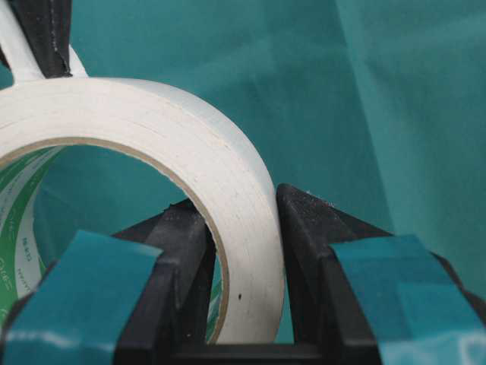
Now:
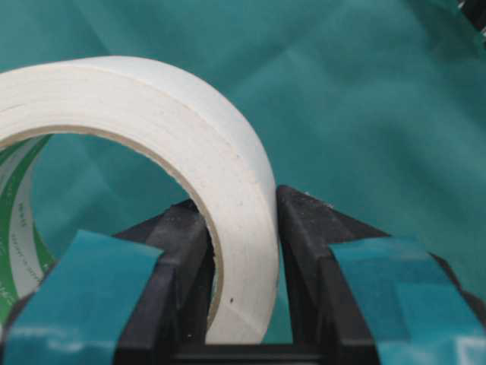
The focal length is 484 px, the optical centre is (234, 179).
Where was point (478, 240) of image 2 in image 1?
out of view
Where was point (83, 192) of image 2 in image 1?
[219, 78]
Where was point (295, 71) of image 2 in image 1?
out of view
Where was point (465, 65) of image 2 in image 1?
out of view
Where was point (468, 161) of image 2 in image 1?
out of view
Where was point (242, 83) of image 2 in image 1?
[441, 29]
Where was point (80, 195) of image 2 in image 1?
[215, 81]
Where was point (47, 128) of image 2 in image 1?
moved
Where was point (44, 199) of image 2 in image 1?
[172, 70]
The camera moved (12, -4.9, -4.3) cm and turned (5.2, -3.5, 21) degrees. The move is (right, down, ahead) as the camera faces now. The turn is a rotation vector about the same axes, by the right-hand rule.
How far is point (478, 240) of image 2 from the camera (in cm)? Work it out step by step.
In image 1: out of view, so can't triangulate
Depth by eye ≈ 33.0 cm
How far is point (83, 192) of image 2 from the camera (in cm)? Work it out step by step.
In image 1: (219, 78)
Lens distortion: small
Corrected for the turn = (219, 78) rotated by (-5.2, 3.5, -21) degrees = (221, 129)
Parallax in x = 221 − 83 = 138 px
Pixels from centre = 221 − 234 = -13 px
Depth = (focal length × move right − pixels from centre × move ahead) ÷ parallax = (484 × 12 − (-13) × (-4.3)) ÷ 138 = (5808 − 55.9) ÷ 138 = 5752.1 ÷ 138 = 41.7 cm
